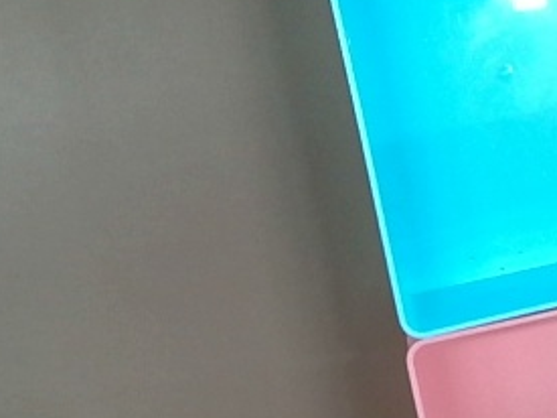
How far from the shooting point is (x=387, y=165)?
1.977 ft

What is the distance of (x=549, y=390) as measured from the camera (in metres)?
0.605

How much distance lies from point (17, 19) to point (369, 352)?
1.197 feet

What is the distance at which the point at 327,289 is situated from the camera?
1.993ft

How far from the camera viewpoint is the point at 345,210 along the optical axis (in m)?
0.604

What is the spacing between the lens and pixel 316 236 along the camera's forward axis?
60.6cm

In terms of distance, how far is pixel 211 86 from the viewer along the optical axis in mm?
603

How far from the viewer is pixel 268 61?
600 millimetres

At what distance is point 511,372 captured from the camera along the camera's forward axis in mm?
605

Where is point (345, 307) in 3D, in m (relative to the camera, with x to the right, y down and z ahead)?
(0.052, 0.077, 0.608)

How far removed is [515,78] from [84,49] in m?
0.323

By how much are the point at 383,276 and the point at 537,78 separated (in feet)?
0.619

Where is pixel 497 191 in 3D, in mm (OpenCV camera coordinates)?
(168, -13, 599)

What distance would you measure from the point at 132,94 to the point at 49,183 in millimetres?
94

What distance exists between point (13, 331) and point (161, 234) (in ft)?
0.466

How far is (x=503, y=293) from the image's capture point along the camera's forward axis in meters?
0.553

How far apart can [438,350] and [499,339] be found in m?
0.049

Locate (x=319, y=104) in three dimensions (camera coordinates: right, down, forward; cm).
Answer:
(3.1, -7.7, 60.0)
